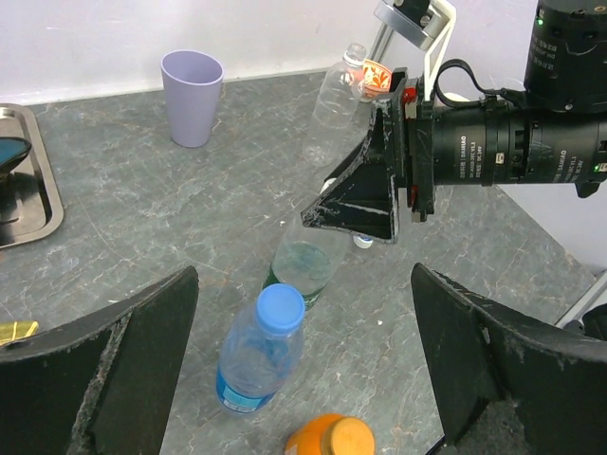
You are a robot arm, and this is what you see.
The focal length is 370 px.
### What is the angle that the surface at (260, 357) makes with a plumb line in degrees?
about 8°

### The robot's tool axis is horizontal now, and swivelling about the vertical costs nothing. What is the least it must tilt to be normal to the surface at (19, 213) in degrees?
about 90°

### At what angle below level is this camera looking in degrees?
about 50°

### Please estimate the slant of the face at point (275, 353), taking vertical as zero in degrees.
about 10°

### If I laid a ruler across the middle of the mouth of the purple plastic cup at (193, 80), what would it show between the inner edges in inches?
about 3.2 inches

